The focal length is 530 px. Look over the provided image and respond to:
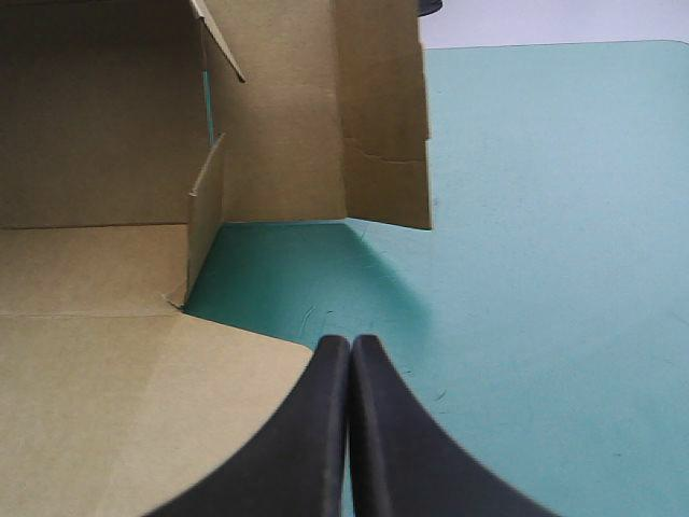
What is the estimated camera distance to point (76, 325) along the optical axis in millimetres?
349

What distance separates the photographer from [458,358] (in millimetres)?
313

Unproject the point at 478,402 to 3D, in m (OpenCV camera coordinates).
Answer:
(0.073, 0.091, 0.289)

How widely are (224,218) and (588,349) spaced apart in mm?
282

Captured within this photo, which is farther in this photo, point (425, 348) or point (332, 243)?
point (332, 243)

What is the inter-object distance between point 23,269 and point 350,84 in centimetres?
27.7

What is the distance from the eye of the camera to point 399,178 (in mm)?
361

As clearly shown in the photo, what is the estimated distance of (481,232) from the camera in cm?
40.3

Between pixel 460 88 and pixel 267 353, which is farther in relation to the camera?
pixel 460 88

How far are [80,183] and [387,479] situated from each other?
41.9cm

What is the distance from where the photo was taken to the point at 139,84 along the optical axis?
0.39 metres

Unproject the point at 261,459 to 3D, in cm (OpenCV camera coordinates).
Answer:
(-1.1, 3.0, 7.2)

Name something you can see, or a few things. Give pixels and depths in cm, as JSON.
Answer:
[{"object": "box", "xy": [108, 139], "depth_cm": 40.8}]

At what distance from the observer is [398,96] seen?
339 millimetres

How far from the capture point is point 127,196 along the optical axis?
42.5 centimetres

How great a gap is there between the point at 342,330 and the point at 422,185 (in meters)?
0.11

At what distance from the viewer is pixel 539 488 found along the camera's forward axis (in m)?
0.25

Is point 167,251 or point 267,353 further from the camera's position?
point 167,251
